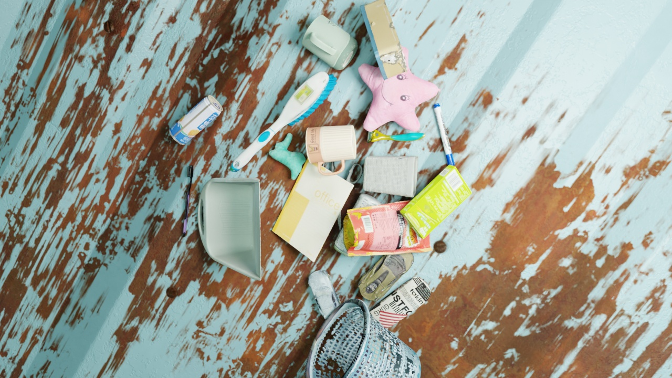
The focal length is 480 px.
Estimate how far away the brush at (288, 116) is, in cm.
111.6
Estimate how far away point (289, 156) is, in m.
1.148
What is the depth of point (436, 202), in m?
1.056
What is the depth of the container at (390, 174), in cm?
109.2
